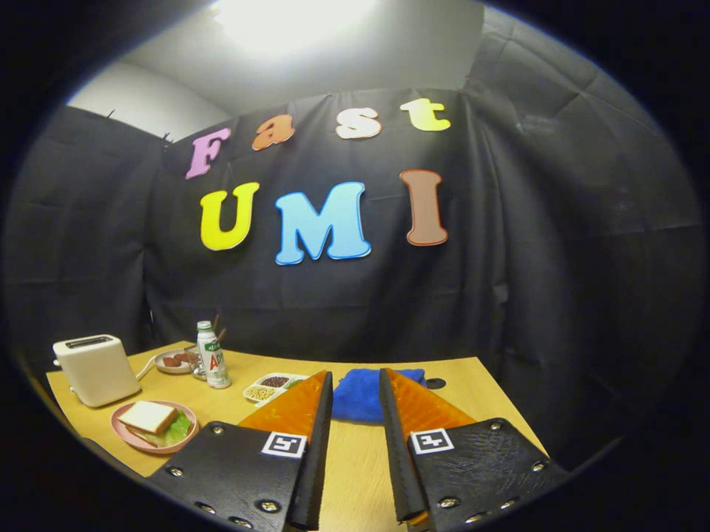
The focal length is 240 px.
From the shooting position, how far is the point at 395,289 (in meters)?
0.801

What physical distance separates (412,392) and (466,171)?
952mm

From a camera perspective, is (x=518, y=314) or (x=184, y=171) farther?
(x=184, y=171)

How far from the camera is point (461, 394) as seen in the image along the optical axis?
41.5 cm

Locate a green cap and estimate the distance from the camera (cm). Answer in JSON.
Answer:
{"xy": [204, 324], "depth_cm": 50.0}

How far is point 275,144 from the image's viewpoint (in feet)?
3.170

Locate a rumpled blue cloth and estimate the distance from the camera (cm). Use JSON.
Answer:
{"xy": [359, 399], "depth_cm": 37.7}

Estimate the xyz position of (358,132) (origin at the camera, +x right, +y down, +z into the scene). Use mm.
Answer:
(14, -667, 905)

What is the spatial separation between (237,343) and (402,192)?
3.093ft

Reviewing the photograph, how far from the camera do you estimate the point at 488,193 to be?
2.499 feet

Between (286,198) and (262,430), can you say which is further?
(286,198)

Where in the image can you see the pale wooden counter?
(349, 473)

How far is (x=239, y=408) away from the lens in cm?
40.7

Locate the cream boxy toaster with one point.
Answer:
(97, 368)

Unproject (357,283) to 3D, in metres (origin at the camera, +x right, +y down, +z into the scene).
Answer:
(0.009, 0.067, 0.816)

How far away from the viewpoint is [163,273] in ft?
3.191

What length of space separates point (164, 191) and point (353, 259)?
121.8 centimetres

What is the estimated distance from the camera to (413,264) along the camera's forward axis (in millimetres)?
796

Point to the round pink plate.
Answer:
[120, 428]

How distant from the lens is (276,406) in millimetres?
93

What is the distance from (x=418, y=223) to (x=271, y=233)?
1.806 feet

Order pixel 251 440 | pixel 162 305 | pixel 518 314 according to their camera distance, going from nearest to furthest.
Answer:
pixel 251 440
pixel 518 314
pixel 162 305
